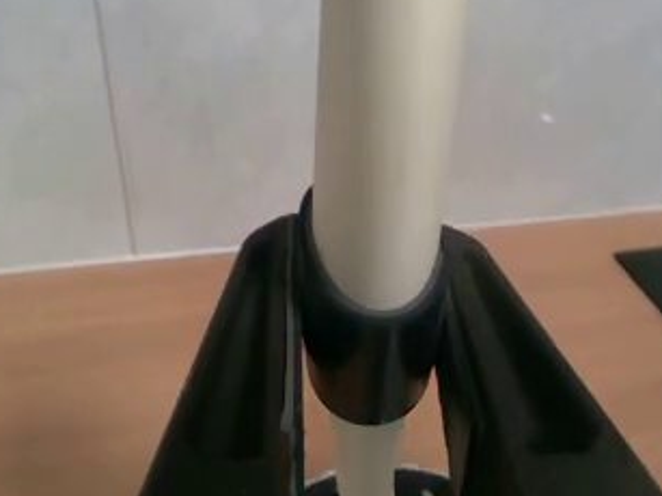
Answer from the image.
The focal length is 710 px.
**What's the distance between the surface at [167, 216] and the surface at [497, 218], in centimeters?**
Around 36.5 cm.

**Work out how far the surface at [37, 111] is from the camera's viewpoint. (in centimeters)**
Around 60.0 cm.

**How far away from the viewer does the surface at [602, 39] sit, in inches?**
Around 27.1 in.

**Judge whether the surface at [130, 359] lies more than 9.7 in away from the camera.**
Yep.

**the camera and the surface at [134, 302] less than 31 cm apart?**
Nope.

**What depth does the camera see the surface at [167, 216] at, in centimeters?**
Around 69.8 cm.

